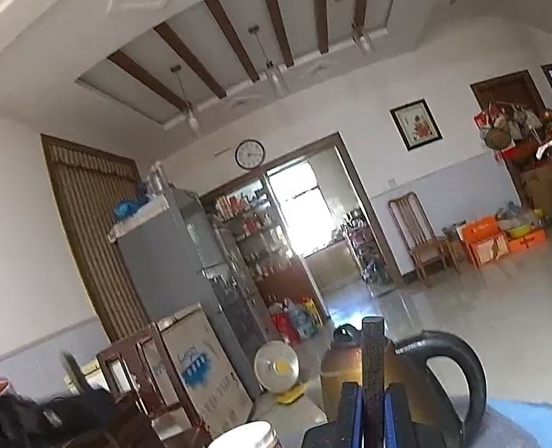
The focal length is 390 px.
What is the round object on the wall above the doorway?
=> A wall clock.
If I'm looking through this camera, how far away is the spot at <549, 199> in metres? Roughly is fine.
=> 3.6 m
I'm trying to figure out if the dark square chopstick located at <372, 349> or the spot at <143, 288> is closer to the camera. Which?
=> The dark square chopstick located at <372, 349>
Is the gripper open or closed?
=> Closed around a dark stick.
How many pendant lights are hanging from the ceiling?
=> There are three pendant lights hanging from the ceiling.
